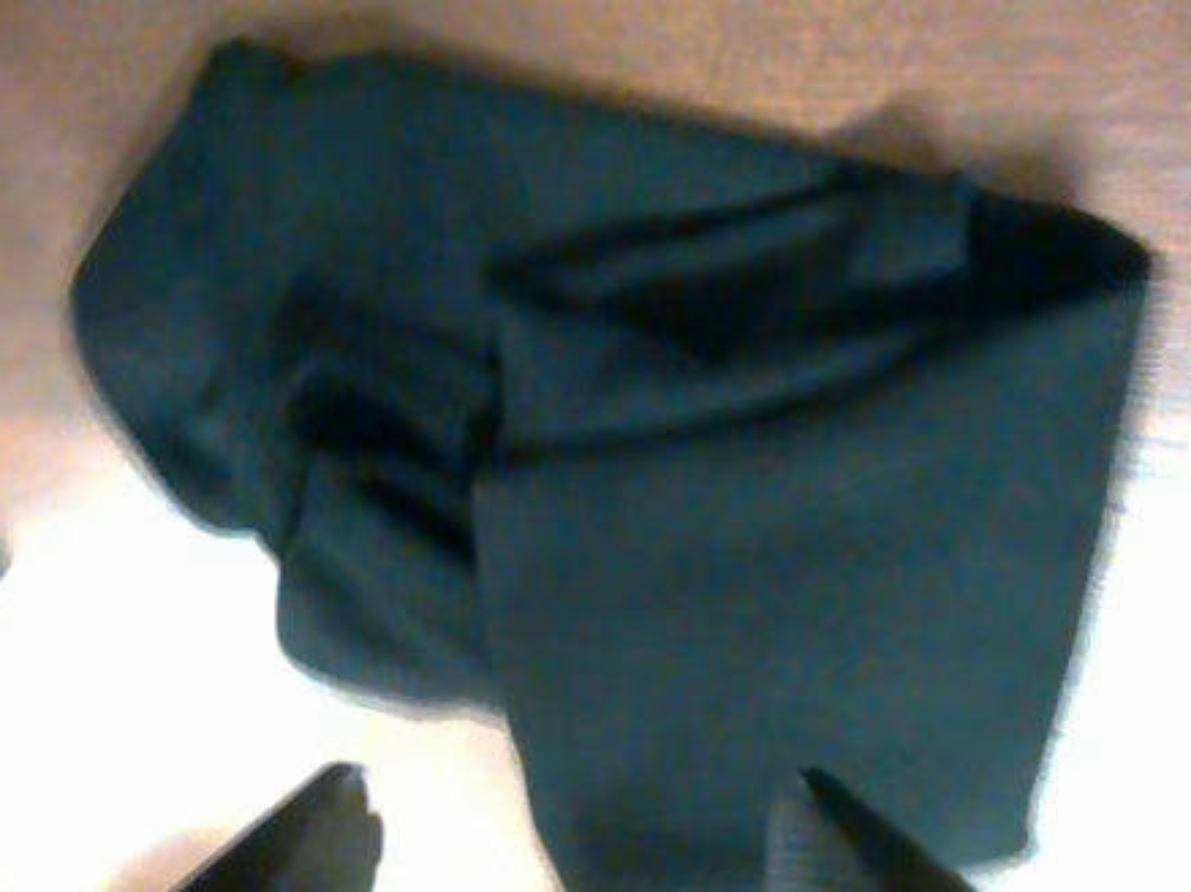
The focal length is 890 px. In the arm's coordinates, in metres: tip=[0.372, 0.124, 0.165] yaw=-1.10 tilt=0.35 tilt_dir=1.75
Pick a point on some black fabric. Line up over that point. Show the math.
Black fabric: pixel (637, 390)
Going straight down, the gripper lands at: (758, 452)
Error right in the picture ≈ -0.033 m
Error up in the picture ≈ 0.013 m
Picture right, in the arm's axes = (cos(yaw), sin(yaw)) = (cos(-1.10), sin(-1.10)) = (0.454, -0.891)
Picture up, in the arm's axes = (-sin(yaw), cos(yaw)) = (0.891, 0.454)
Move = error right × picture right + error up × picture up = -0.033 × (0.454, -0.891) + 0.013 × (0.891, 0.454) = (-0.003, 0.035) m
New position = tip + move = (0.372, 0.124) + (-0.003, 0.035) = (0.369, 0.159) m
Distance to move = √((-0.003)² + 0.035²) = 0.035 m
Lined up already (within 0.02 m)? 0.035 ≥ 0.02, so no
